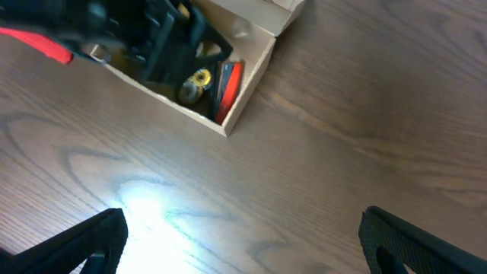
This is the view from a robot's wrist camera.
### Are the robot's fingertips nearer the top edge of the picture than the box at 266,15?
No.

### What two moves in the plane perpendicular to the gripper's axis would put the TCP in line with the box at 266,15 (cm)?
That's 3.3 centimeters right and 8.1 centimeters up.

